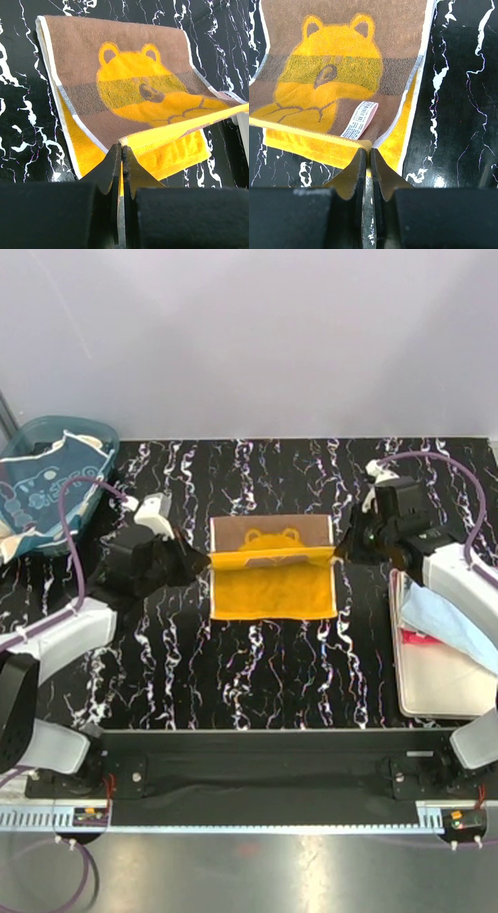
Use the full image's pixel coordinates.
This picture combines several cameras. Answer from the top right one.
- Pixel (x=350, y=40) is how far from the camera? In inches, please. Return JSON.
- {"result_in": 10.6}
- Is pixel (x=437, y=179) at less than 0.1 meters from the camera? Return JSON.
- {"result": false}
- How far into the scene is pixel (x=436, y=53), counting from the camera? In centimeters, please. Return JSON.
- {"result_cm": 24.2}
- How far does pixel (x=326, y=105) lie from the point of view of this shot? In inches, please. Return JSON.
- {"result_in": 10.4}
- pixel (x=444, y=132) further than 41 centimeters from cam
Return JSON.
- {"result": false}
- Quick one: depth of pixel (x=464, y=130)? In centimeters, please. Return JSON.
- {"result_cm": 23.9}
